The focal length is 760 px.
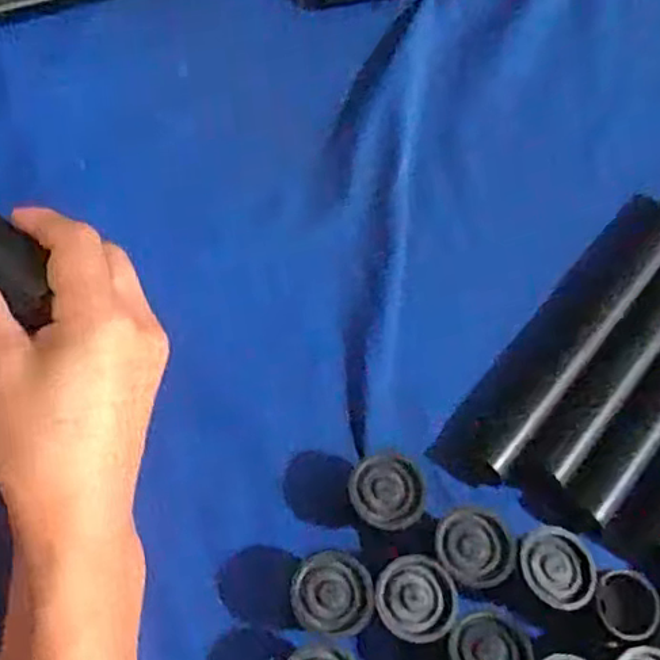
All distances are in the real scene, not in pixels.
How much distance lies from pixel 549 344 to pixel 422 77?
0.601 feet

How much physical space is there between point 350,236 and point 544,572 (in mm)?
201

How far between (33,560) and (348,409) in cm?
17.8

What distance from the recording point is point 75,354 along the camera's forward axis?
28.1cm

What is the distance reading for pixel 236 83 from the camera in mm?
468

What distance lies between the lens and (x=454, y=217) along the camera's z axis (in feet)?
1.475

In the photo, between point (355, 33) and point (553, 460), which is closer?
point (553, 460)

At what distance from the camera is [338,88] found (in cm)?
47.6

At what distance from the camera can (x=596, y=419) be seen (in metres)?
0.390

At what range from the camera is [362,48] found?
0.491 metres

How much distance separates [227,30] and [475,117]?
166 mm

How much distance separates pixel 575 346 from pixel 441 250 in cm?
9.0

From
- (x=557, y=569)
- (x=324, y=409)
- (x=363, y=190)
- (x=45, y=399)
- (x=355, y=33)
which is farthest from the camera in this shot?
(x=355, y=33)

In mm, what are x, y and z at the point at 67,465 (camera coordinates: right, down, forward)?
(-101, 52, 281)

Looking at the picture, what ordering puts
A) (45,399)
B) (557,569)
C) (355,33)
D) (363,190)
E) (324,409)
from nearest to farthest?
(45,399), (557,569), (324,409), (363,190), (355,33)

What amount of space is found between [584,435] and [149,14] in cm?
35.9

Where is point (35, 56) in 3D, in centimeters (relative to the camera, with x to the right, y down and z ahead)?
(-18.2, -16.9, 45.3)

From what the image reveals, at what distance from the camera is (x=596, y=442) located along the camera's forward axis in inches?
15.18

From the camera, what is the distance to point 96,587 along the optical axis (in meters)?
0.279

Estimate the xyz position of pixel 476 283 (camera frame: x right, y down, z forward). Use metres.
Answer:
(0.082, -0.026, 0.438)

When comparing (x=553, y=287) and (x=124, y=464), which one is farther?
(x=553, y=287)

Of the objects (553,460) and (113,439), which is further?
(553,460)

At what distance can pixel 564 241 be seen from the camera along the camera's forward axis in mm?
461
